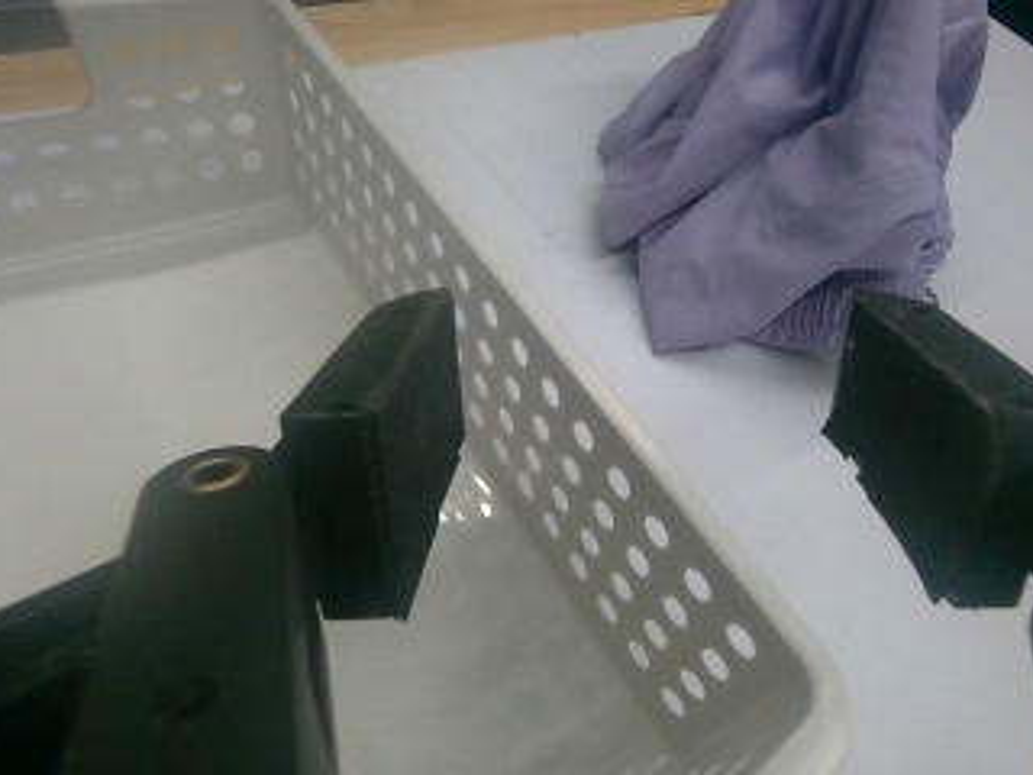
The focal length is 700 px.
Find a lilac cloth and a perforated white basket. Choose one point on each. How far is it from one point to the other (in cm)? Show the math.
Lilac cloth: at (776, 146), depth ≈ 29.7 cm
Perforated white basket: at (179, 227), depth ≈ 27.1 cm
Difference in the image plane ≈ 24.2 cm
Depth difference = 29.7 − 27.1 = 2.6 cm
Distance = √(difference in the image plane² + depth difference²) = √(24.2² + 2.6²) = 24.3 cm
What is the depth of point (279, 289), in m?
0.266
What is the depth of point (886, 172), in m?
0.248
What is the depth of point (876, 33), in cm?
26.2
